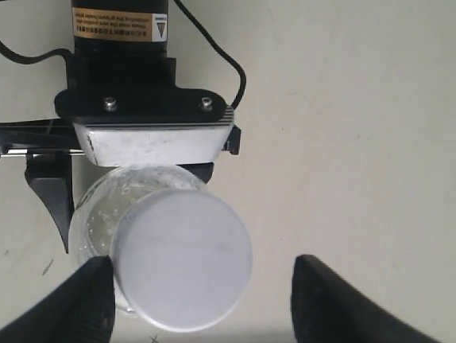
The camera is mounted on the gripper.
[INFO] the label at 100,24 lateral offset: 6 centimetres left
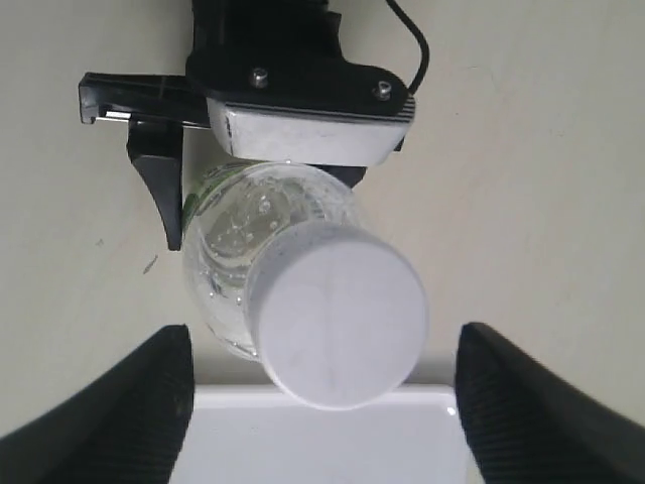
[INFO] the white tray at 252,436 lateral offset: 5 centimetres left
